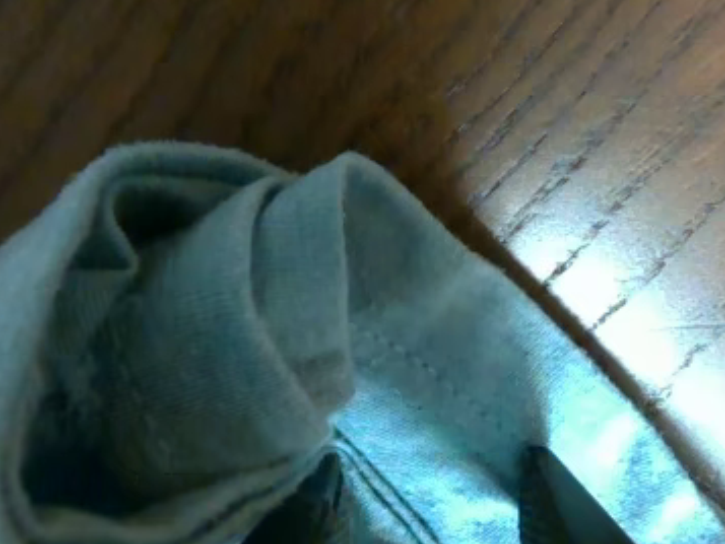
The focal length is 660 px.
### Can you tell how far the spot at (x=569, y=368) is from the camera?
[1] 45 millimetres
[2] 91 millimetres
2

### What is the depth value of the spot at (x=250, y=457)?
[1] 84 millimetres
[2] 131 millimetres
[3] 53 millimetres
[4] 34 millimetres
1

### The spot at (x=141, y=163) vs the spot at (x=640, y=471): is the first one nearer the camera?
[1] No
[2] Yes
2

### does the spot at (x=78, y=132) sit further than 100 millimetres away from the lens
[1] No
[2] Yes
1

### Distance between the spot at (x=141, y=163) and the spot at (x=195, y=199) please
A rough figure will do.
7 millimetres.

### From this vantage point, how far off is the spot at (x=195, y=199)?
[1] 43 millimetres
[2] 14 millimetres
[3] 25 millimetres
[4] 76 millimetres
4

